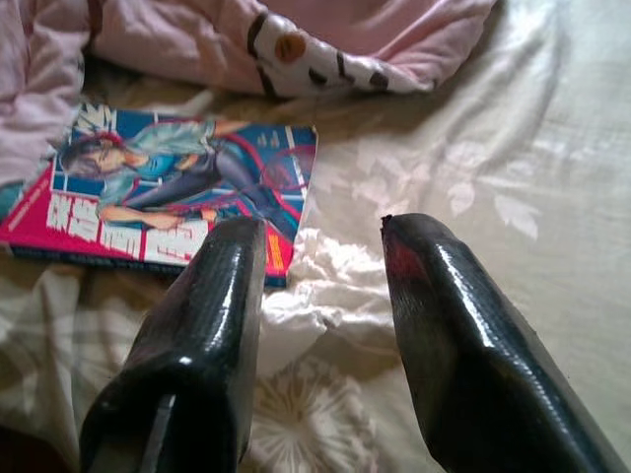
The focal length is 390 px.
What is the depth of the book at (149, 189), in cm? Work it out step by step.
Physical span: about 20.4 cm
Endpoints: (36, 176), (303, 208)
Apparent span = sqrt((303 - 36)^2 + (208 - 176)^2) = 269 px
Depth = focal length * physical span / apparent span = 390 * 20.4 / 269 = 29.6 cm
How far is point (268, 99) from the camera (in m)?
0.372
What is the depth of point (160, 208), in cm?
27.7
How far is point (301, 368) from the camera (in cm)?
22.4
